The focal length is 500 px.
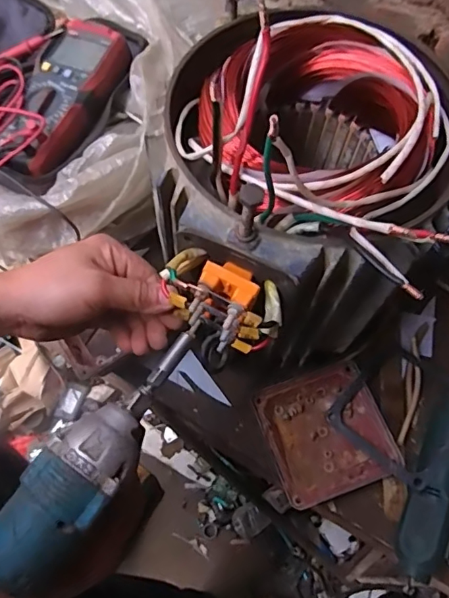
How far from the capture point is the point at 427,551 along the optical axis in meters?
0.443

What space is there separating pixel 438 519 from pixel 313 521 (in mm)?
832

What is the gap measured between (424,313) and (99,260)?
1.312 ft

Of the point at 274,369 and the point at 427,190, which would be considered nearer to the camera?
the point at 427,190

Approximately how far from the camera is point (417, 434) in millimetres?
530

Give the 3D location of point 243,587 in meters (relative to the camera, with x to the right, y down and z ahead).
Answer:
(0.045, 0.705, 1.188)

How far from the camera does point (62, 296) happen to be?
1.113ft

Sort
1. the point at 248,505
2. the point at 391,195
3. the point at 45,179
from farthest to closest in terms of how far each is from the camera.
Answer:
the point at 248,505 > the point at 45,179 > the point at 391,195

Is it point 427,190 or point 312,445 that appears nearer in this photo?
point 427,190

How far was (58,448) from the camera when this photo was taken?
1.014 ft

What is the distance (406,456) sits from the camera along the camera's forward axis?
517 mm

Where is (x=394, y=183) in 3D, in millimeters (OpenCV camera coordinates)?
(111, -75, 327)

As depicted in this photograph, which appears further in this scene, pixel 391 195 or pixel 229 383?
pixel 229 383

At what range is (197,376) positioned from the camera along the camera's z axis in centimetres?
54.9

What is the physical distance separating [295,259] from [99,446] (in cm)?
17.2

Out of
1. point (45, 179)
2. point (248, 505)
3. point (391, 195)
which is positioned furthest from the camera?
point (248, 505)

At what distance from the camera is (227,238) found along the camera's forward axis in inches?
12.72

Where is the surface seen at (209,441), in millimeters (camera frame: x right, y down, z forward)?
(-28, 253, 866)

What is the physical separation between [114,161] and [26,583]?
0.371m

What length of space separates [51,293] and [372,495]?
0.375 m

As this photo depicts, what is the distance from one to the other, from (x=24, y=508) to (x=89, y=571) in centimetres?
8.2

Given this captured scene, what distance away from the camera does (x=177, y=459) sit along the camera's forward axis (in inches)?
51.15

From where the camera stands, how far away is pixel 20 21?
61.2cm
